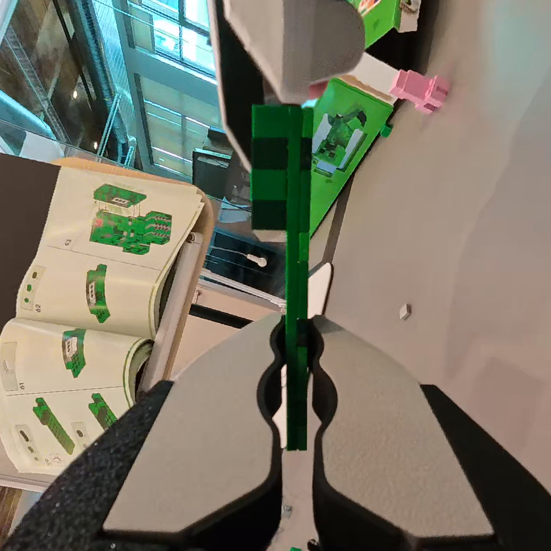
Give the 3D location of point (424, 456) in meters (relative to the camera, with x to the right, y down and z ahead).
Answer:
(0.029, 0.035, 0.070)

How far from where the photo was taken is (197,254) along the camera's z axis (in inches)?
19.15

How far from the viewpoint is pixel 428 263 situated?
260mm

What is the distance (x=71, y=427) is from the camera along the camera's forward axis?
41.0cm

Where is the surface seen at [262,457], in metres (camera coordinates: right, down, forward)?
(-0.002, 0.036, 0.071)

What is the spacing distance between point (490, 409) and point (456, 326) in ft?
0.179

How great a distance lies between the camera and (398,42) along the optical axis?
1.503 feet

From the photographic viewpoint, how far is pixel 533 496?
0.201ft

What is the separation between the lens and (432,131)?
1.089 ft

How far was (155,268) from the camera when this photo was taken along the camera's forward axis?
0.452 meters

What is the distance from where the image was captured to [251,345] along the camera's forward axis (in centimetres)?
10.8

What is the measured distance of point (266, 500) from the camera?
0.064 meters

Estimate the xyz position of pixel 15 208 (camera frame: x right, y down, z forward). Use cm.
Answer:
(-31.7, -7.3, 52.8)
